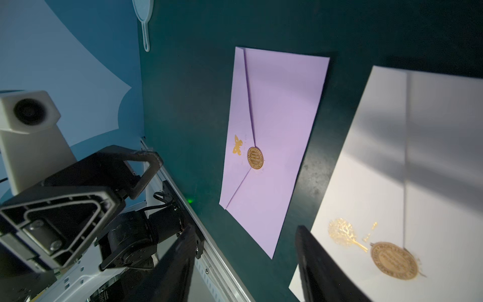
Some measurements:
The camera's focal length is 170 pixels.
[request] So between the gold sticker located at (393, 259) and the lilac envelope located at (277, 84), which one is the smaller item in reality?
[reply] the gold sticker
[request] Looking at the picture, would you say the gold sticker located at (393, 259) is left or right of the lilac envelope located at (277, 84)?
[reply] right
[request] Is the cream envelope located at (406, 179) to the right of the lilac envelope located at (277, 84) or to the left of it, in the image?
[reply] right
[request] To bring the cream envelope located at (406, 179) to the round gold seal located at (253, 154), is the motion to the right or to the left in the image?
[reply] left
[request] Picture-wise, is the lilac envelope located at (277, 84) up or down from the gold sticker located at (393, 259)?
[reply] up
